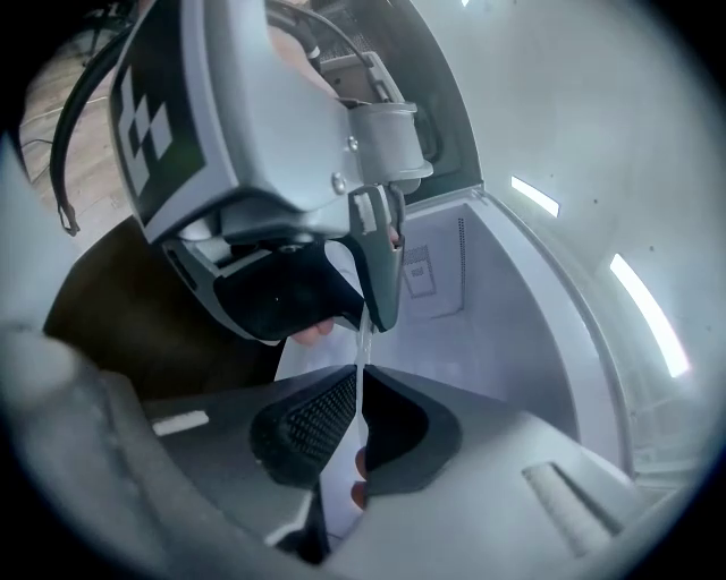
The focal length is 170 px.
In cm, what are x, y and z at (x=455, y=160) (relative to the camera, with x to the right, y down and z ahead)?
(10.1, -13.8, 15.3)

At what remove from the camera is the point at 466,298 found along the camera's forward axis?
29.9 cm

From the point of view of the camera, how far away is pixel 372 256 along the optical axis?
0.097 metres

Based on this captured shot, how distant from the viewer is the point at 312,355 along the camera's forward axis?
14.7cm

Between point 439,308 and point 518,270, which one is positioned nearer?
point 518,270

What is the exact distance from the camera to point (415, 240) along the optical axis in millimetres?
230

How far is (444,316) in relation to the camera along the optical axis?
14.17 inches

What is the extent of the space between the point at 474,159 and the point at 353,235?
18.2 cm

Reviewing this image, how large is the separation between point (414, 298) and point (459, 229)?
18.5cm

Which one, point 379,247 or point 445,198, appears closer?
point 379,247

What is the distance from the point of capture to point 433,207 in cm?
18.8

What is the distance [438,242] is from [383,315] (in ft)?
0.537

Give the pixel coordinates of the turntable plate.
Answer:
[362,343]

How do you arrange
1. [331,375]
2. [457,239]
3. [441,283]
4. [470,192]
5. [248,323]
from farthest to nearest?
[441,283] > [457,239] > [470,192] > [248,323] > [331,375]

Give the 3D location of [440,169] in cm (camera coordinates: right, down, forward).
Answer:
(8.6, -13.1, 16.3)

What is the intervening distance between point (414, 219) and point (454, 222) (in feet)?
0.168

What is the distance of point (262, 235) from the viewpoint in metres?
0.057

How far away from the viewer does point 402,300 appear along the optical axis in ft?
1.186
